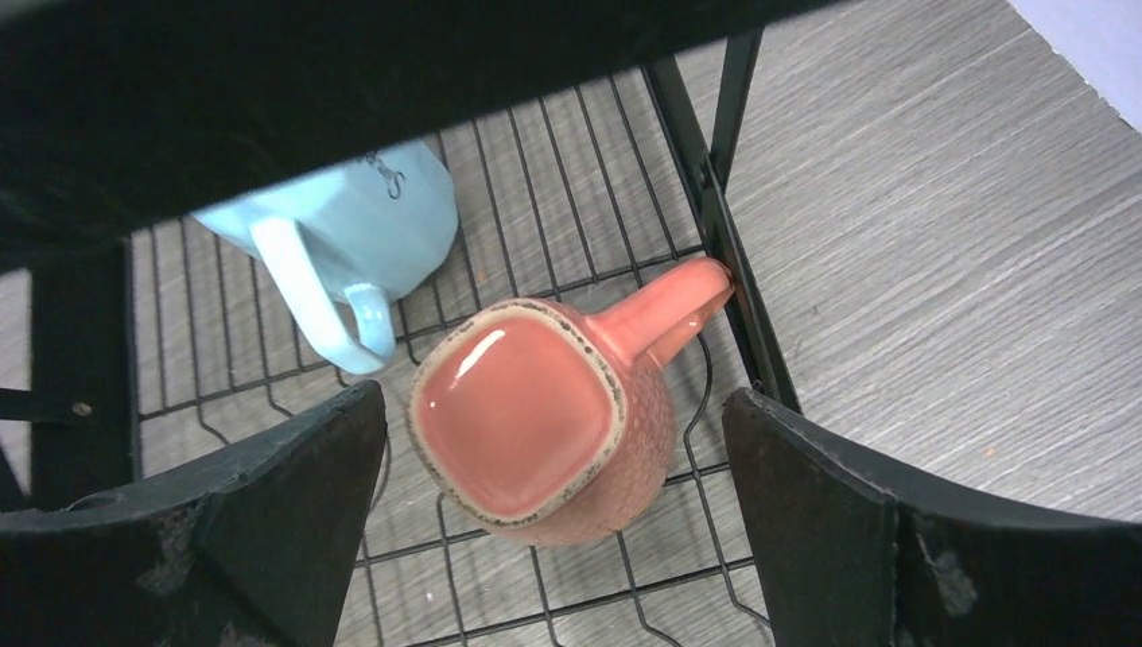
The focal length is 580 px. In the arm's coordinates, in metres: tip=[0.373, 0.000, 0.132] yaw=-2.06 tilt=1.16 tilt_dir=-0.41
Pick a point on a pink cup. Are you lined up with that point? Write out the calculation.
Pink cup: at (540, 410)
Spot straight below the gripper: (552, 401)
Error right in the image: about -0.001 m
Error up in the image: about -0.005 m
Image right, in the arm's axes = (cos(yaw), sin(yaw)) = (cos(-2.06), sin(-2.06)) = (-0.470, -0.883)
Image up, in the arm's axes = (-sin(yaw), cos(yaw)) = (0.883, -0.470)
Move = error right * image right + error up * image up = -0.001 * (-0.470, -0.883) + (-0.005) * (0.883, -0.470) = (-0.004, 0.003) m
Target = tip + move = (0.373, 0.000) + (-0.004, 0.003) = (0.369, 0.003) m
Length of the move = sqrt((-0.004)^2 + 0.003^2) = 0.005 m
Lined up (within 0.02 m)? 0.005 < 0.02, so yes
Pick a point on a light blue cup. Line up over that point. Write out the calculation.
Light blue cup: at (346, 229)
Spot straight below the gripper: (552, 401)
Error right in the image: about -0.078 m
Error up in the image: about 0.065 m
Image right, in the arm's axes = (cos(yaw), sin(yaw)) = (cos(-2.06), sin(-2.06)) = (-0.470, -0.883)
Image up, in the arm's axes = (-sin(yaw), cos(yaw)) = (0.883, -0.470)
Move = error right * image right + error up * image up = -0.078 * (-0.470, -0.883) + 0.065 * (0.883, -0.470) = (0.094, 0.038) m
Target = tip + move = (0.373, 0.000) + (0.094, 0.038) = (0.467, 0.038) m
Length of the move = sqrt(0.094^2 + 0.038^2) = 0.101 m
Lined up already (within 0.02 m)? 0.101 >= 0.02, so no
